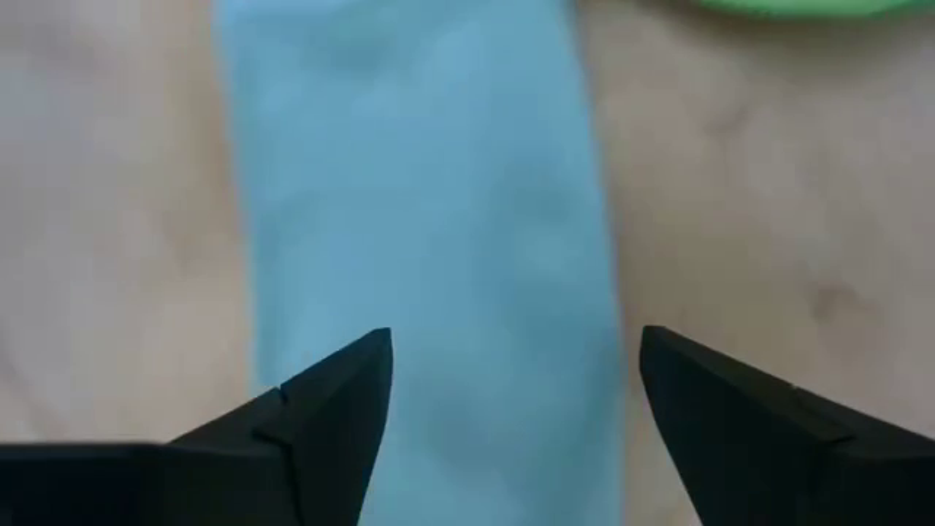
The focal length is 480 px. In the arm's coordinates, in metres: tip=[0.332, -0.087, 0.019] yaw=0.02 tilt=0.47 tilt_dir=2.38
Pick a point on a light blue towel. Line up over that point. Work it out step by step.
Light blue towel: at (417, 167)
Spot straight below the gripper: (538, 327)
Gap right in the picture ≈ -0.037 m
Gap up in the picture ≈ 0.047 m
Picture right, in the arm's axes = (cos(yaw), sin(yaw)) = (cos(0.02), sin(0.02)) = (1.000, 0.020)
Picture up, in the arm's axes = (-sin(yaw), cos(yaw)) = (-0.020, 1.000)
Move = gap right × picture right + gap up × picture up = -0.037 × (1.000, 0.020) + 0.047 × (-0.020, 1.000) = (-0.038, 0.046) m
Goal = tip + move = (0.332, -0.087) + (-0.038, 0.046) = (0.294, -0.041) m
Length of the move = √((-0.038)² + 0.046²) = 0.060 m
Lined up before moving (within 0.02 m)? 0.060 ≥ 0.02, so no
